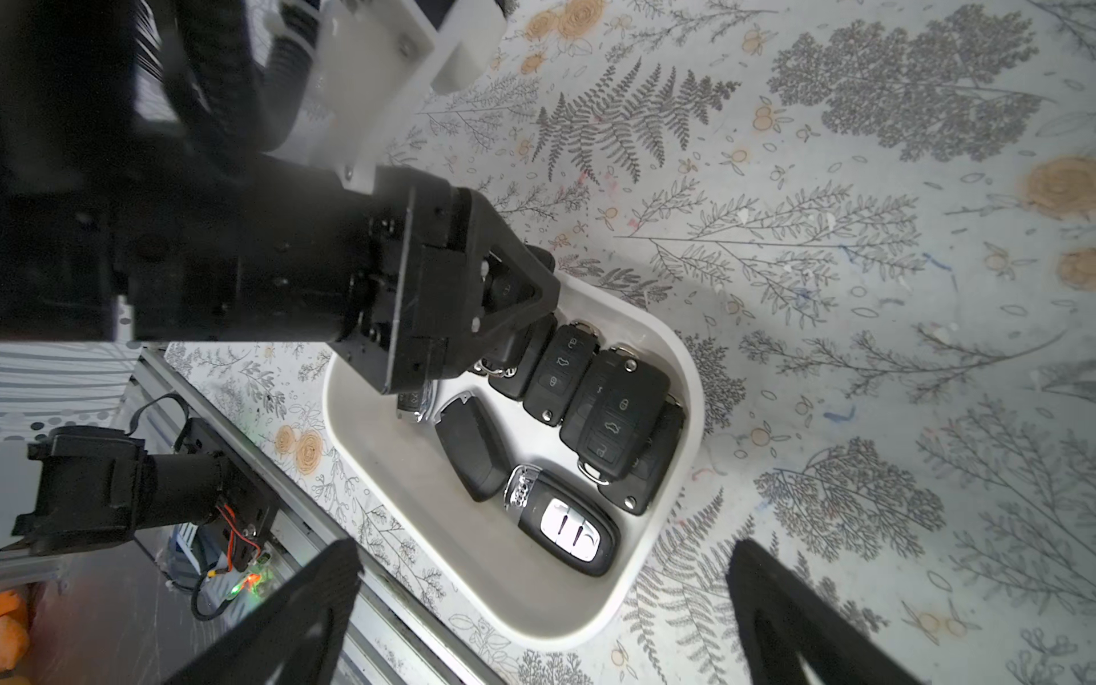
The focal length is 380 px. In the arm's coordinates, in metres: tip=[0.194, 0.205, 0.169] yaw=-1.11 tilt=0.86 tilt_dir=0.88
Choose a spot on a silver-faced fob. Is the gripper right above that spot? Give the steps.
Silver-faced fob: at (562, 526)
Where the gripper would land: (650, 511)
Offset right in the picture ≈ -0.053 m
Offset up in the picture ≈ -0.010 m
Picture right, in the arm's axes = (cos(yaw), sin(yaw)) = (cos(-1.11), sin(-1.11)) = (0.445, -0.896)
Picture up, in the arm's axes = (-sin(yaw), cos(yaw)) = (0.896, 0.445)
Move = offset right · picture right + offset up · picture up = -0.053 · (0.445, -0.896) + (-0.010) · (0.896, 0.445) = (-0.033, 0.043) m
New position = tip + move = (0.194, 0.205) + (-0.033, 0.043) = (0.161, 0.248) m
Length of the move = √((-0.033)² + 0.043²) = 0.054 m
Lined up (within 0.02 m)? 0.054 ≥ 0.02, so no
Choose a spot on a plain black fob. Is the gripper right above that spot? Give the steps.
Plain black fob: at (474, 450)
Where the gripper would land: (650, 511)
Offset right in the picture ≈ -0.117 m
Offset up in the picture ≈ 0.031 m
Picture right, in the arm's axes = (cos(yaw), sin(yaw)) = (cos(-1.11), sin(-1.11)) = (0.445, -0.896)
Picture up, in the arm's axes = (-sin(yaw), cos(yaw)) = (0.896, 0.445)
Move = offset right · picture right + offset up · picture up = -0.117 · (0.445, -0.896) + 0.031 · (0.896, 0.445) = (-0.024, 0.119) m
New position = tip + move = (0.194, 0.205) + (-0.024, 0.119) = (0.170, 0.324) m
Length of the move = √((-0.024)² + 0.119²) = 0.121 m
Lined up (within 0.02 m)? 0.121 ≥ 0.02, so no
